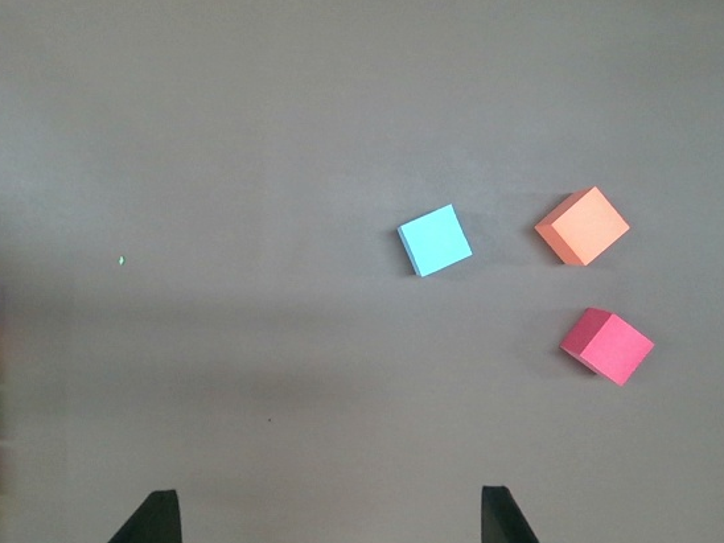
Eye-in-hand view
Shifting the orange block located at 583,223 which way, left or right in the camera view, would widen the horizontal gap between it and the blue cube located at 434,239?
Right

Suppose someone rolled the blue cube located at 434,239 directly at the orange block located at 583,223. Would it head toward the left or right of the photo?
Right

